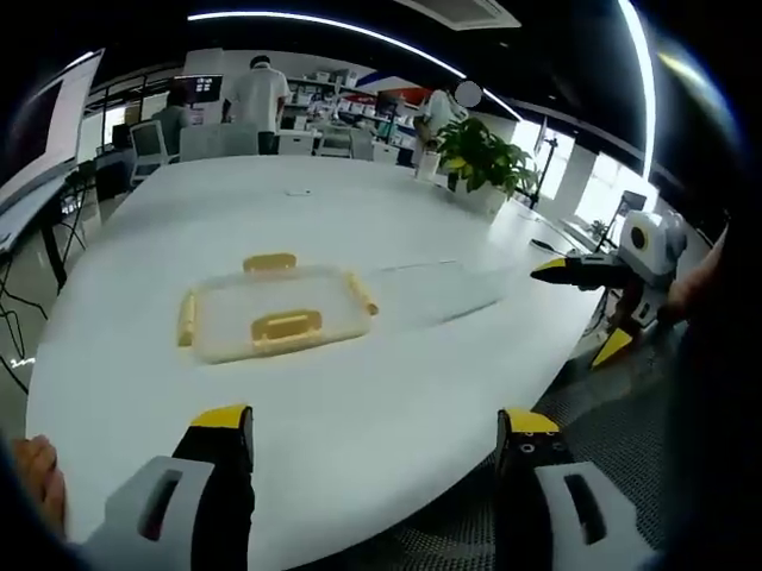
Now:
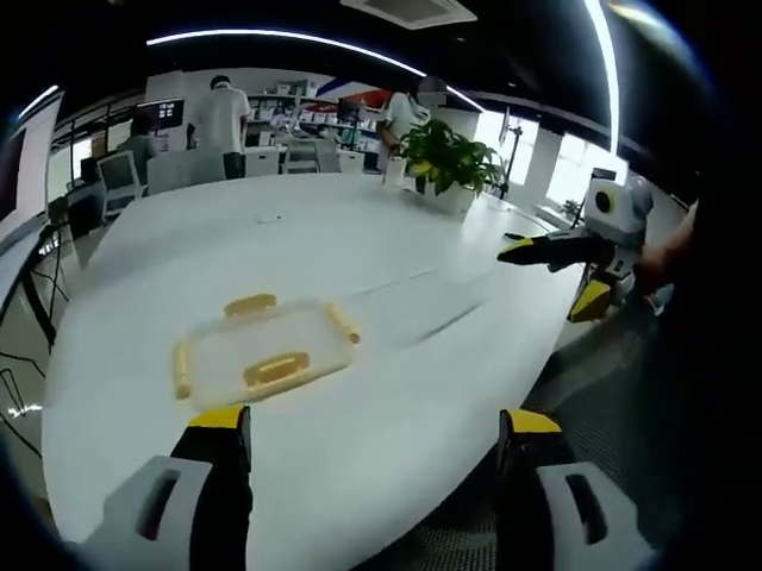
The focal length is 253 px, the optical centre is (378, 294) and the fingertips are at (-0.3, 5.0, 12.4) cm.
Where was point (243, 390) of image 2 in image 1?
[248, 344]
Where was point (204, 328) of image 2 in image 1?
[218, 281]
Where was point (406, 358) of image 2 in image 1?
[423, 338]
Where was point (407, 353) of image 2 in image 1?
[425, 334]
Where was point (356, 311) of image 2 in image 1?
[376, 284]
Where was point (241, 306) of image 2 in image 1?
[259, 262]
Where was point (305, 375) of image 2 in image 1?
[316, 337]
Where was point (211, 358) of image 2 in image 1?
[220, 309]
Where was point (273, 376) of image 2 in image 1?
[282, 333]
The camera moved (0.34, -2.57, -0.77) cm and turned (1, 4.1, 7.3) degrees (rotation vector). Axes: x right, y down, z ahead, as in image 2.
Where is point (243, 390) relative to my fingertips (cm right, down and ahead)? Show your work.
In image 1: (248, 344)
Lens distortion: too large to triangulate
Depth by eye ~ 19.8 cm
Right of the camera ~ -12.5 cm
Down from the camera ~ 9.0 cm
From the fingertips = (right, down, depth) - fingertips = (-12.5, 9.0, 19.8) - (-0.3, 5.0, 12.4) = (-12.2, 4.0, 7.4) cm
Is that point where the fingertips would close? no
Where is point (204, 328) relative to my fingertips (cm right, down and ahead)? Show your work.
In image 1: (218, 281)
Lens distortion: too large to triangulate
Depth by eye ~ 24.3 cm
Right of the camera ~ -20.4 cm
Down from the camera ~ 4.1 cm
From the fingertips = (right, down, depth) - fingertips = (-20.4, 4.1, 24.3) - (-0.3, 5.0, 12.4) = (-20.1, -0.9, 11.9) cm
Is that point where the fingertips would close? no
